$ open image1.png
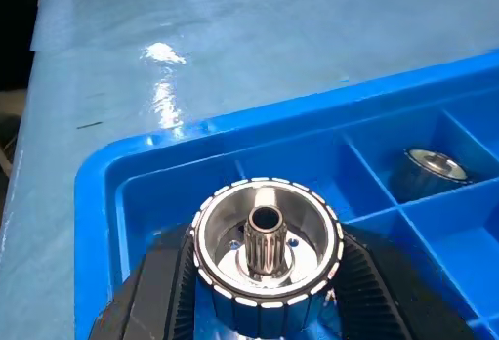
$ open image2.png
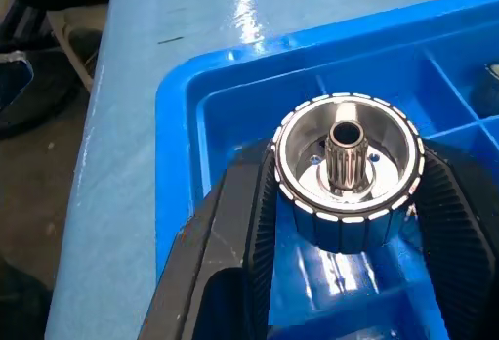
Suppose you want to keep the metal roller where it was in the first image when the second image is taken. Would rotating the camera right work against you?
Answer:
no
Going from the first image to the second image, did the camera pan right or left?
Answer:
left
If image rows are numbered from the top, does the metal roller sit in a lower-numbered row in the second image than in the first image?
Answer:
yes
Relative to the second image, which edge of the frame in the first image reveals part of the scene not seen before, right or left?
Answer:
right
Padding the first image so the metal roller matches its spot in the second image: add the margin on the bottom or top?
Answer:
bottom
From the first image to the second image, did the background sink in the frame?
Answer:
no
